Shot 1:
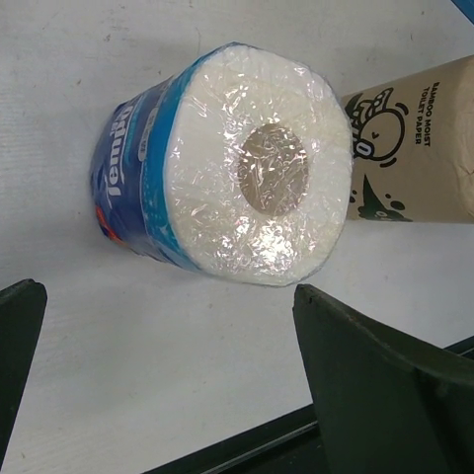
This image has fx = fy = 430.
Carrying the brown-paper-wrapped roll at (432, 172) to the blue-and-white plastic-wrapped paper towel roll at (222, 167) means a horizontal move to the left in the frame.
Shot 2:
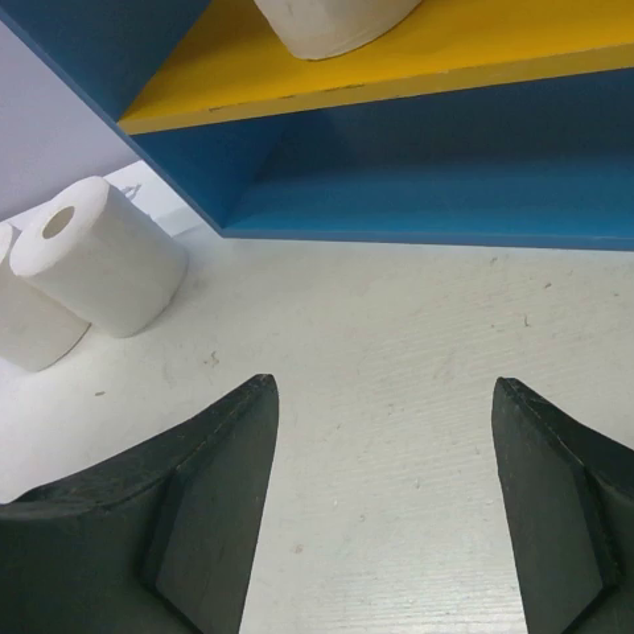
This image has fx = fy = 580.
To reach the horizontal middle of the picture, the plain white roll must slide right.
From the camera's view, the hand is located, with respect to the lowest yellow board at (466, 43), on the left.
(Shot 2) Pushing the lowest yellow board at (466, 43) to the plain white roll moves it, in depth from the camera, farther
